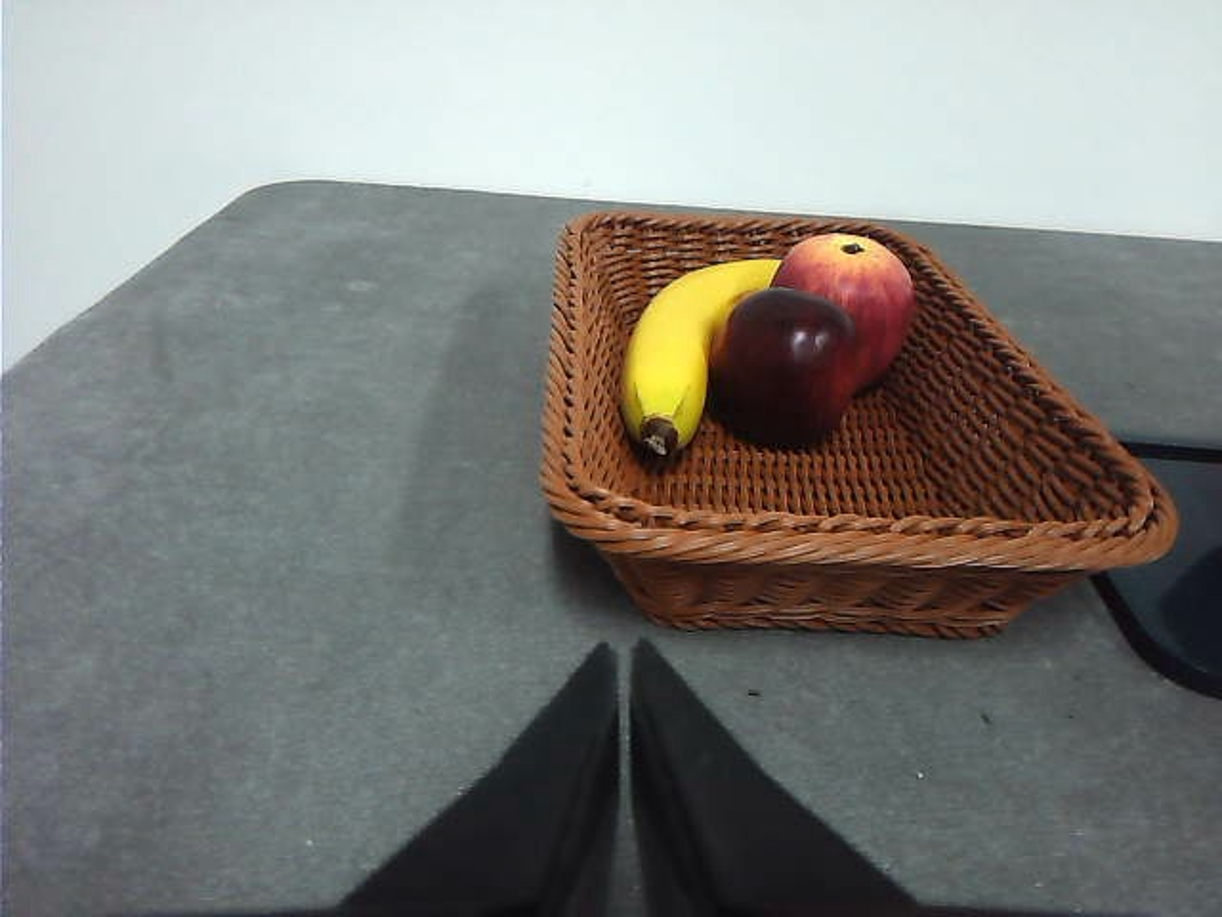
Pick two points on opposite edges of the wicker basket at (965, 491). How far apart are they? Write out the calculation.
True span ≈ 19.5 cm
Opposite edges: (544, 415), (1112, 437)
Span in pixels = √((1112 - 544)² + (437 - 415)²) = 568 px
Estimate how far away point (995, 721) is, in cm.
27.6
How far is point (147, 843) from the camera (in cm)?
22.2
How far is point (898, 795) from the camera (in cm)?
25.0
